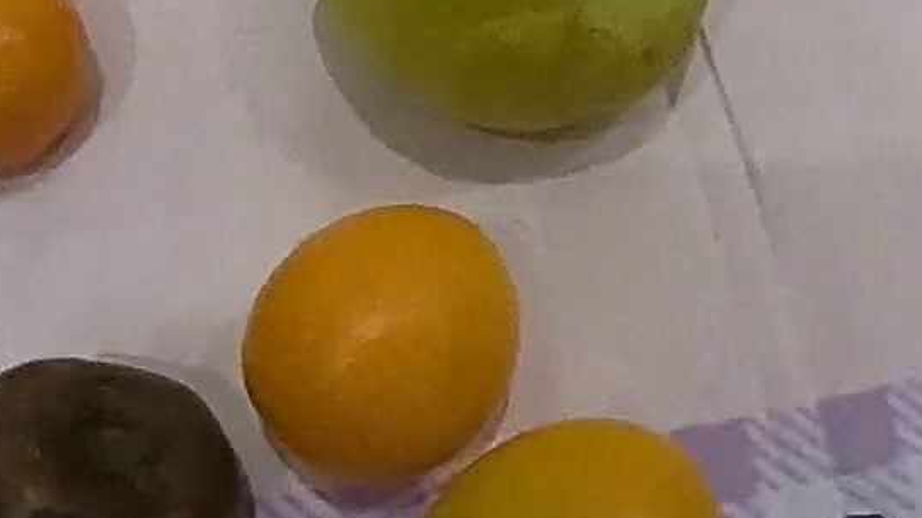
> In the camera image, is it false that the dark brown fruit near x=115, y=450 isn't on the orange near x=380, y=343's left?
yes
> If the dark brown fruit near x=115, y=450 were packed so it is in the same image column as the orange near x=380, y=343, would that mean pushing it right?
yes
